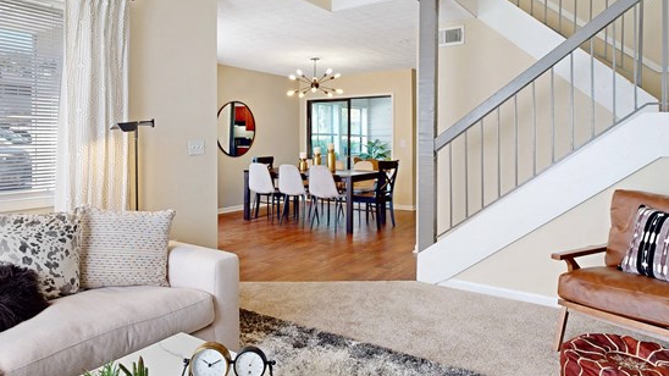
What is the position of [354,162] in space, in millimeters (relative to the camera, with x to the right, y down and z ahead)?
(296, -428, 7800)

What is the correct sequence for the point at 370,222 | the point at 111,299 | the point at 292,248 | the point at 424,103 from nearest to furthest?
the point at 111,299 → the point at 424,103 → the point at 292,248 → the point at 370,222

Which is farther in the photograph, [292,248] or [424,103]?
[292,248]

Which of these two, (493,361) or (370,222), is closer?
(493,361)

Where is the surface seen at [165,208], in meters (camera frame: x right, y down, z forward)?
(-1.25, 0.13, 3.66)

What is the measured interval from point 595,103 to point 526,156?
711 millimetres

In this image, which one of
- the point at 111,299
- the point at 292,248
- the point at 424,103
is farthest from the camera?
the point at 292,248

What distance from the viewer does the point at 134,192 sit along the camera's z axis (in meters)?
3.35

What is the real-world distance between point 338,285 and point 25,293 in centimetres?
237

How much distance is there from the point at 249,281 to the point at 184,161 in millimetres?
1134

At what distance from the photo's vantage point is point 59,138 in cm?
293

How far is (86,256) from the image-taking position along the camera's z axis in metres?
2.56

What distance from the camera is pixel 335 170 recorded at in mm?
7154

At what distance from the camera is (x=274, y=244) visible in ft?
18.2

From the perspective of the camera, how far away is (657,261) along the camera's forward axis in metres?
2.89

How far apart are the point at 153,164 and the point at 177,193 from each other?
1.04ft

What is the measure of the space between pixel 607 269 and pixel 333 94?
6.36 meters

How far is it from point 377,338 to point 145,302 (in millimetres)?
1371

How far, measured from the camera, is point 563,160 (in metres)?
3.51

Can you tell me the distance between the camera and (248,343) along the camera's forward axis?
2.94 metres

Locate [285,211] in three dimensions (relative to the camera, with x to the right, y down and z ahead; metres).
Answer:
(-0.74, 0.31, 7.33)

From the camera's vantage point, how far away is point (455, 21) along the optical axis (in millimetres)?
4636

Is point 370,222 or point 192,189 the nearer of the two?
point 192,189
